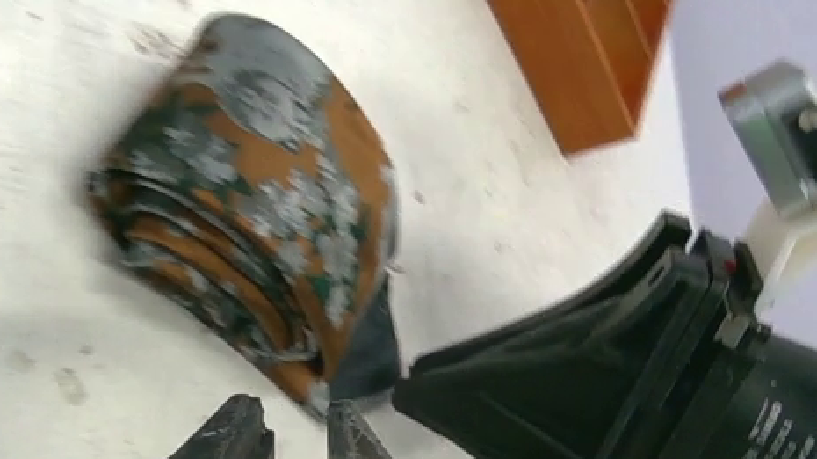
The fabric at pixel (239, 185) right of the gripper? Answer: no
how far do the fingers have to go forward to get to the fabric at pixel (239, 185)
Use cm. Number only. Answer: 7.9
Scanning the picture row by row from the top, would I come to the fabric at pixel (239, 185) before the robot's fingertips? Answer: yes
